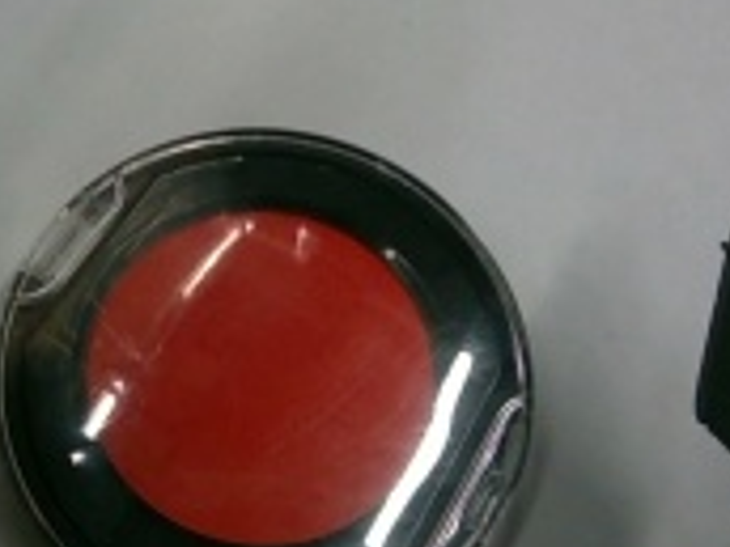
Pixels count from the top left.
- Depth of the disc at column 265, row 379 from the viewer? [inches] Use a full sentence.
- The estimated depth of the disc at column 265, row 379 from the camera is 4.2 inches.
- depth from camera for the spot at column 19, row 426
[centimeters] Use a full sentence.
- Along the camera's viewing axis, the spot at column 19, row 426 is 9.9 centimeters out.
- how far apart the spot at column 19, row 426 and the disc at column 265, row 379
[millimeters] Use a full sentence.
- The 3D distance between the spot at column 19, row 426 and the disc at column 265, row 379 comes to 28 millimeters.
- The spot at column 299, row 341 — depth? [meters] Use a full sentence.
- The spot at column 299, row 341 appears at a camera distance of 0.109 meters.
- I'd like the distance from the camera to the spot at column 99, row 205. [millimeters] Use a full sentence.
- The camera sees the spot at column 99, row 205 at a depth of 110 millimeters.
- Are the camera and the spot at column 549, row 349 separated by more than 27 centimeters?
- nope
